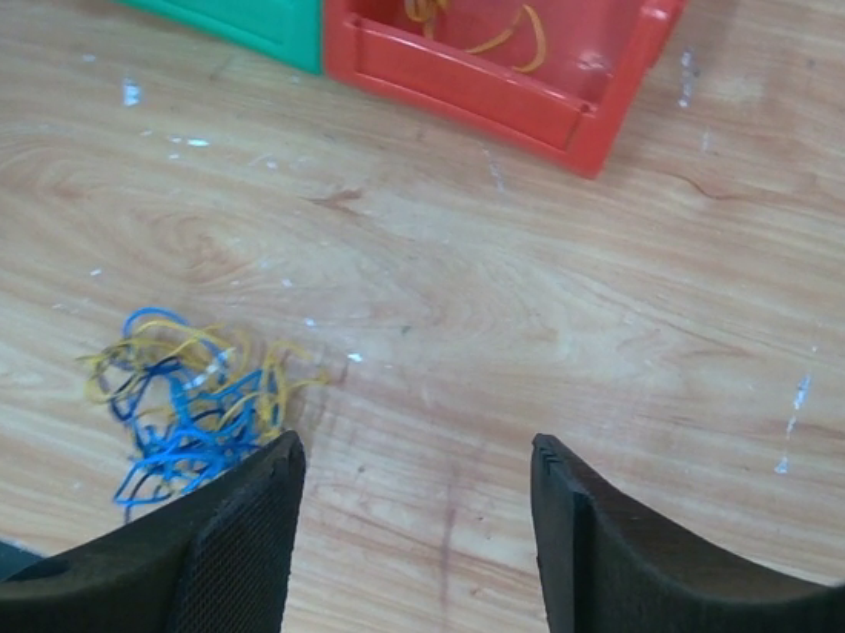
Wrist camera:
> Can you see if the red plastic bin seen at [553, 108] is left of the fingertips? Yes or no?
no
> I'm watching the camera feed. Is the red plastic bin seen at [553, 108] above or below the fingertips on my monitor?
above
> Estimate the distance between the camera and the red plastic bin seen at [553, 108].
24.5 centimetres
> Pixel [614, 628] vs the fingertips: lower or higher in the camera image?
lower
